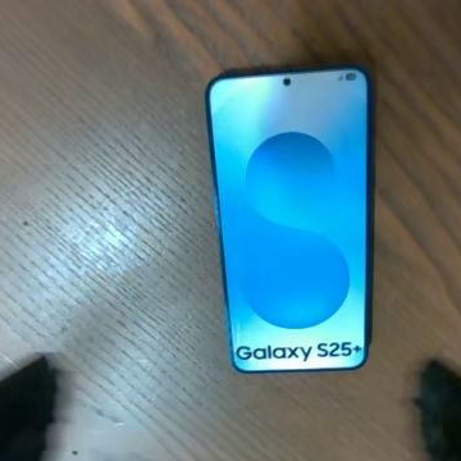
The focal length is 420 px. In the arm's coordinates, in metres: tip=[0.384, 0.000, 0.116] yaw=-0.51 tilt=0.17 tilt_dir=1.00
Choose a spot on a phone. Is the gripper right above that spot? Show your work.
Phone: pixel (291, 115)
Spot straight below the gripper: (237, 233)
Offset right in the picture ≈ 0.025 m
Offset up in the picture ≈ 0.056 m
Picture right, in the arm's axes = (cos(yaw), sin(yaw)) = (cos(-0.51), sin(-0.51)) = (0.873, -0.488)
Picture up, in the arm's axes = (-sin(yaw), cos(yaw)) = (0.488, 0.873)
Move = offset right × picture right + offset up × picture up = 0.025 × (0.873, -0.488) + 0.056 × (0.488, 0.873) = (0.049, 0.037) m
Goal = tip + move = (0.384, 0.000) + (0.049, 0.037) = (0.433, 0.037) m
Distance to move = √(0.049² + 0.037²) = 0.061 m
Lined up (within 0.02 m)? 0.061 ≥ 0.02, so no
